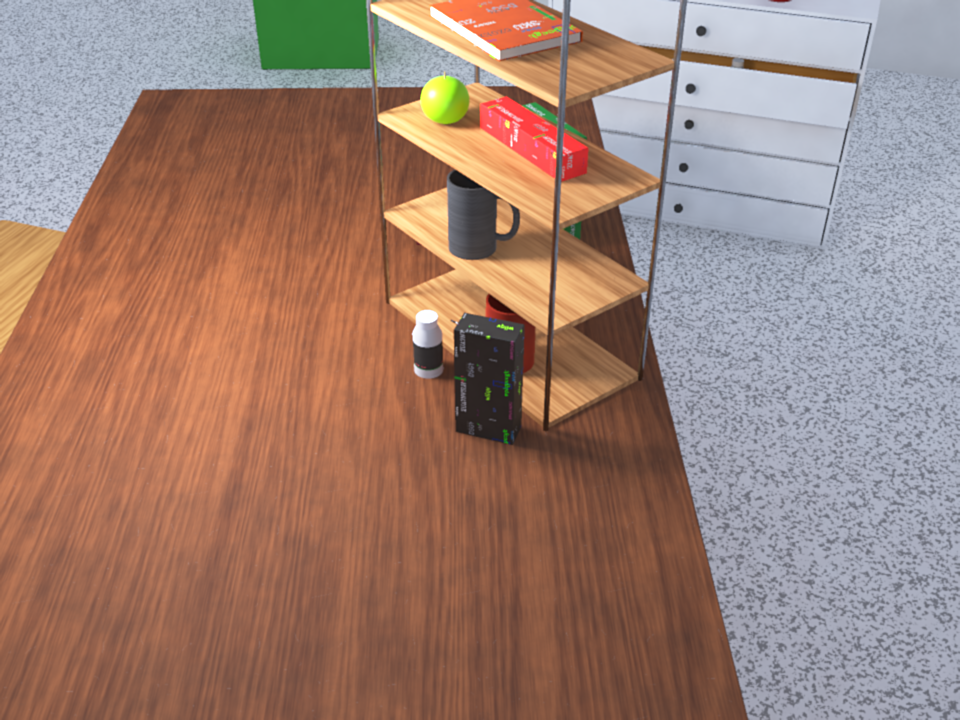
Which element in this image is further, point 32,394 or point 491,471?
point 32,394

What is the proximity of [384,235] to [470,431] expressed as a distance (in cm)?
36.6

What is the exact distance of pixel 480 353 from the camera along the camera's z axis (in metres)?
1.393

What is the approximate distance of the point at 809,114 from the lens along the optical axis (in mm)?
2829

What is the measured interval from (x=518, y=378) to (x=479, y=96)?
0.448 m

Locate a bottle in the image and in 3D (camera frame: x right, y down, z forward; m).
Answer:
(427, 345), at (-0.075, -0.021, 1.549)

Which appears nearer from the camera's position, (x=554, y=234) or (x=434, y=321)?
(x=554, y=234)

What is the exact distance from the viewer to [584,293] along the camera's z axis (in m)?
1.464

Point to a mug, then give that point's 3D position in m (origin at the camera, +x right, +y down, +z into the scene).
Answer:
[474,218], at (-0.008, -0.195, 1.488)

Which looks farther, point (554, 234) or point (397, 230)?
point (397, 230)

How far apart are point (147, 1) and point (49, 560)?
13.123 feet

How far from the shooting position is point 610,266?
1.517 m

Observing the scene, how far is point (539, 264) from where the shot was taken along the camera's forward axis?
1.521 meters

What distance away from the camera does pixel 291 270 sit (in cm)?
181.6

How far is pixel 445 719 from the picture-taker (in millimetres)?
1134

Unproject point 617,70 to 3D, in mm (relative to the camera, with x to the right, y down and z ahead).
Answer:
(162, -340, 1267)

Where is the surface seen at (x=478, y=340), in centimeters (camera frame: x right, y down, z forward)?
(-0.2, -2.5, 138.1)

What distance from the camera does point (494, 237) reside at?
5.009 feet

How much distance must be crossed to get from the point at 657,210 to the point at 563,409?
0.308m
